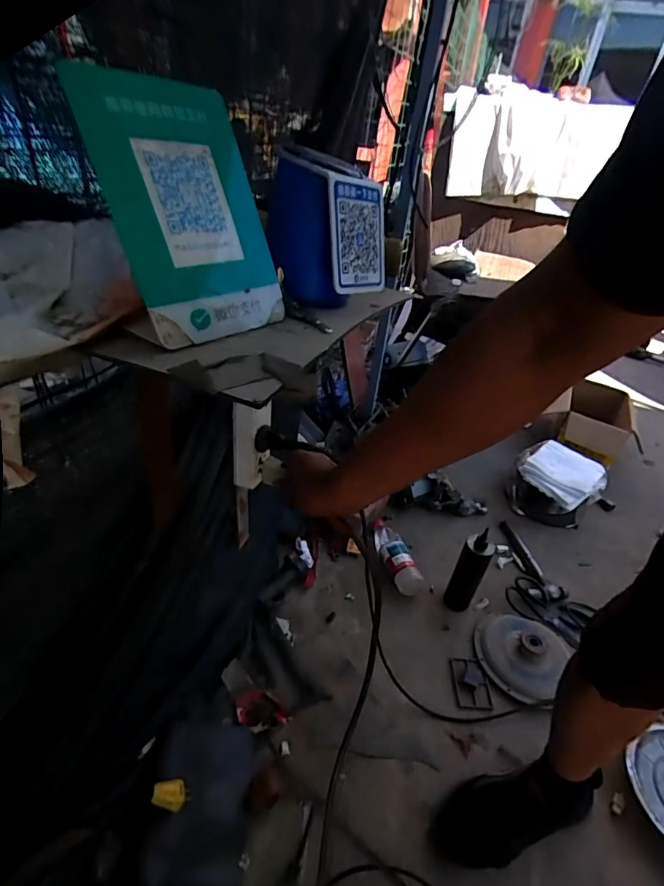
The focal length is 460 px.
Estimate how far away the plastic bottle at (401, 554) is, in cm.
114.5
